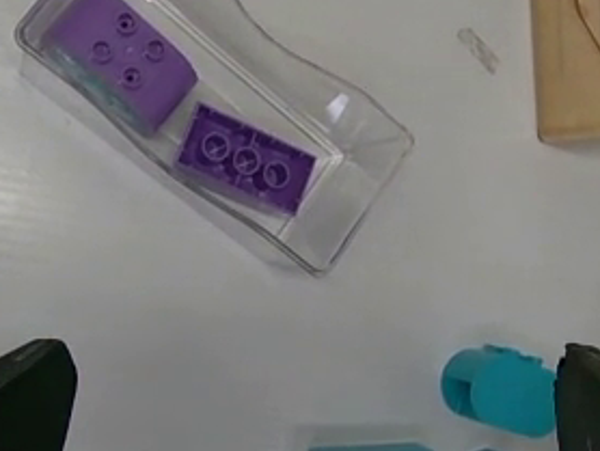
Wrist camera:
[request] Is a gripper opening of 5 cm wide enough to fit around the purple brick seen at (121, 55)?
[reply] Yep
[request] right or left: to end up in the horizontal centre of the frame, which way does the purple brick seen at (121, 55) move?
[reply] Right
